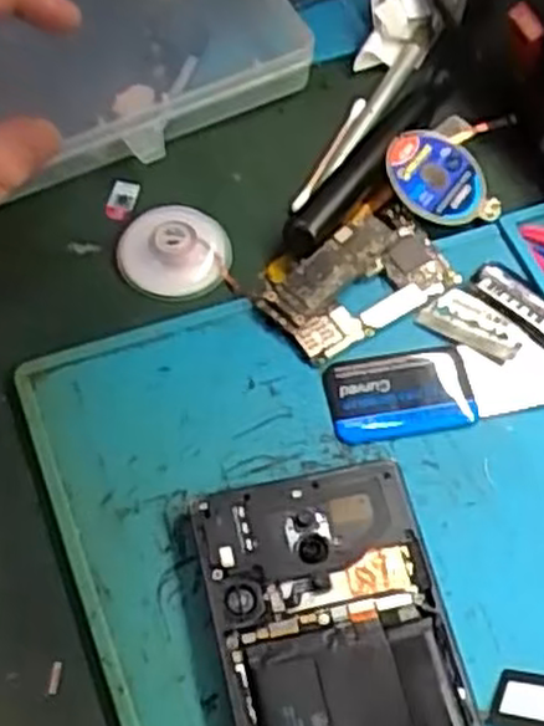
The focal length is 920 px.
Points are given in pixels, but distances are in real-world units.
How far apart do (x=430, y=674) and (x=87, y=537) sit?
12.5cm

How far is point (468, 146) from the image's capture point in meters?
0.403

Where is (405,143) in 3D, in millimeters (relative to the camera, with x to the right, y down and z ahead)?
(55, -90, 389)

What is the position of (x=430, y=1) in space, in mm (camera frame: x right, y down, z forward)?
(71, -160, 428)

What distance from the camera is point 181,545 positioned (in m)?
0.316

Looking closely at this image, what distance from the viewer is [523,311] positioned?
1.196 ft

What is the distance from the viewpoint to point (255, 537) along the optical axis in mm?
310

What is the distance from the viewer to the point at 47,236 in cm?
38.3

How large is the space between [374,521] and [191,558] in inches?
2.52

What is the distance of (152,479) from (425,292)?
131 mm

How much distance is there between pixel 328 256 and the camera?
0.367 m

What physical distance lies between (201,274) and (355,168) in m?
0.077

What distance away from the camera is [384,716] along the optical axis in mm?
280

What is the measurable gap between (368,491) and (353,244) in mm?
105

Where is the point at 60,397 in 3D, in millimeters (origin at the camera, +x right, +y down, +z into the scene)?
(-78, 13, 344)

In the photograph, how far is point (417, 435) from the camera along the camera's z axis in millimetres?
341

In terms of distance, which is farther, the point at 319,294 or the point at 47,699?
the point at 319,294

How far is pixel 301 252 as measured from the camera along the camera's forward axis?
374 millimetres

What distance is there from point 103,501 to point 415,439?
11.5 centimetres

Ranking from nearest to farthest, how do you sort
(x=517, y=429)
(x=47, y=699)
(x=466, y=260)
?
(x=47, y=699), (x=517, y=429), (x=466, y=260)

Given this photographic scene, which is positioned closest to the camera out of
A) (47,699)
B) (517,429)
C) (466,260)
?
(47,699)

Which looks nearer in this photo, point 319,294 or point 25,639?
point 25,639

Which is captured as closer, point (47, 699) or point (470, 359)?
point (47, 699)
